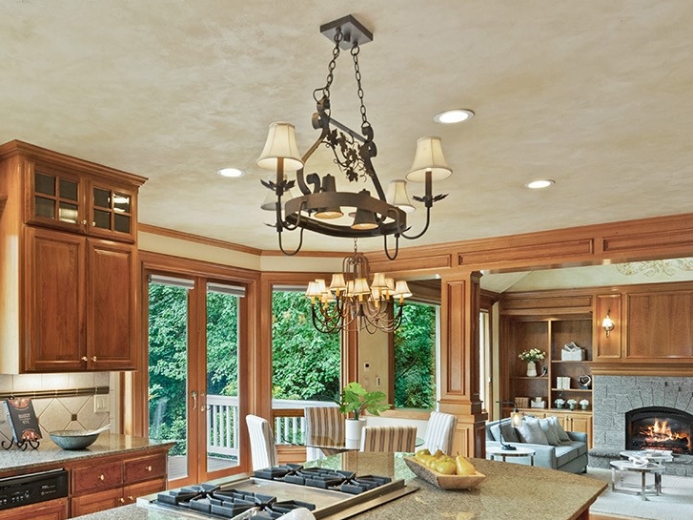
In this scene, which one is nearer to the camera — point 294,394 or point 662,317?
point 294,394

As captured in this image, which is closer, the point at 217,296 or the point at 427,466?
the point at 427,466

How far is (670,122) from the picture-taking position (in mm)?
3769

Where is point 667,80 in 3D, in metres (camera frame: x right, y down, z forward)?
(1.31, -0.73, 3.21)

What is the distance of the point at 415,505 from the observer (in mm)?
2574

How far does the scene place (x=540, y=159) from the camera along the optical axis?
4.31m

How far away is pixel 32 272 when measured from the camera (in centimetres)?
361

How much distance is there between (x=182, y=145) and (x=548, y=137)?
196 centimetres

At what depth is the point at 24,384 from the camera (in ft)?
12.6

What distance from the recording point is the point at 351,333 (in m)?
7.92

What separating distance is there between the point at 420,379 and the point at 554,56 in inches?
293

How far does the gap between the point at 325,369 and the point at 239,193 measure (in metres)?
3.65

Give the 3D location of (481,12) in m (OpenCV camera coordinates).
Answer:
(0.43, -0.82, 2.51)

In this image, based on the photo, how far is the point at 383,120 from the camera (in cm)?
348

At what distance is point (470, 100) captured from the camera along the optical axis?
10.8 ft

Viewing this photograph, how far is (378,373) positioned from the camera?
8.60 m

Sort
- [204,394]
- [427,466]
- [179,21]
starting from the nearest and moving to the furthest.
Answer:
[179,21] < [427,466] < [204,394]

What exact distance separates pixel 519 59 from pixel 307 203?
45.3 inches

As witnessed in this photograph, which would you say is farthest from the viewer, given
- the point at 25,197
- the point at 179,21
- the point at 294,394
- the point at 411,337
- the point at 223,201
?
the point at 411,337

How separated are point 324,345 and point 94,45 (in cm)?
585

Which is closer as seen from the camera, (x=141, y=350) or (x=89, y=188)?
(x=89, y=188)

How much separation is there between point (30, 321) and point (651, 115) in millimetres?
3353

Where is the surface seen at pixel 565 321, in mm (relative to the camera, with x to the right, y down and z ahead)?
(3314, 1017, 11245)
